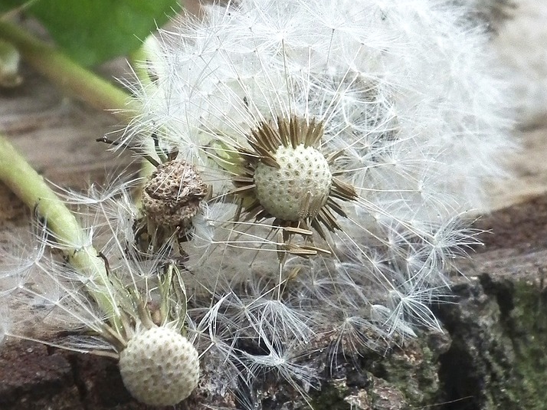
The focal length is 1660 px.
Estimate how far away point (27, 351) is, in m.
0.181
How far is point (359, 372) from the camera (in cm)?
18.6
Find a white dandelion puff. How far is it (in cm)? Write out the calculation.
Position in the image: (325, 116)
Edges: (128, 142), (502, 86)
Size in the image = √((502 − 128)² + (142 − 86)²) = 378 px
Real size ≈ 4.5 cm
Depth = focal length × real size ÷ size in the image = 1660 × 4.5 ÷ 378 = 19.8 cm
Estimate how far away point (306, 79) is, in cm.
19.4
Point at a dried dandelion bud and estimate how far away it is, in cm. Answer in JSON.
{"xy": [159, 366], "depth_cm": 17.3}
